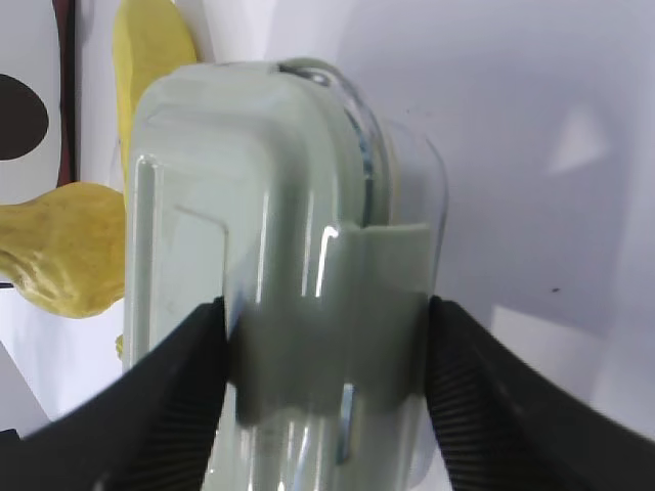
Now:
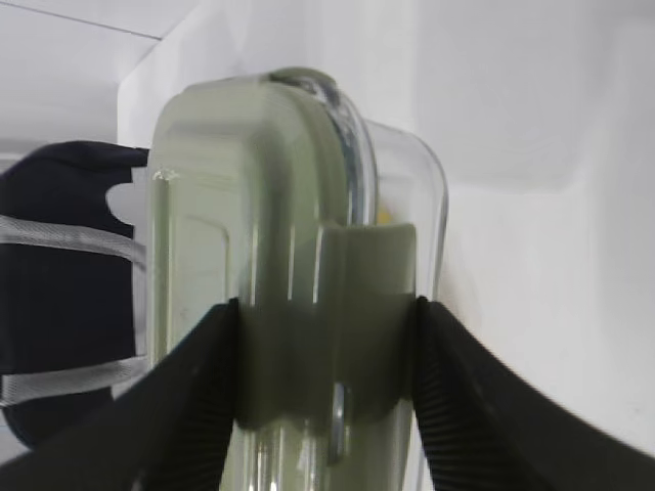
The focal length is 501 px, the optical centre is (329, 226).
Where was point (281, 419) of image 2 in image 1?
moved
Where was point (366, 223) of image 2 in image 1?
moved
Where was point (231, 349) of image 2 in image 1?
on the gripper
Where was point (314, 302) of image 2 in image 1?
moved
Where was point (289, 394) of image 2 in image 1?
moved
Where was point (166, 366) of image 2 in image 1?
on the gripper
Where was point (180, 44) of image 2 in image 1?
out of view
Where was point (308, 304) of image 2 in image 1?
moved
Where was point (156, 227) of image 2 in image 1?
moved
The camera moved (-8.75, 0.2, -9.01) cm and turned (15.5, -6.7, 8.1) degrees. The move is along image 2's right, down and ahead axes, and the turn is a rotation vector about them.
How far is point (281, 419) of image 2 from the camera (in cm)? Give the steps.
Match in image 1: it moved, so can't triangulate
Depth ≈ 10.3 cm
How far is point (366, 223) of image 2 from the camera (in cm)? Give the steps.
Match in image 1: it moved, so can't triangulate
Depth ≈ 10.0 cm
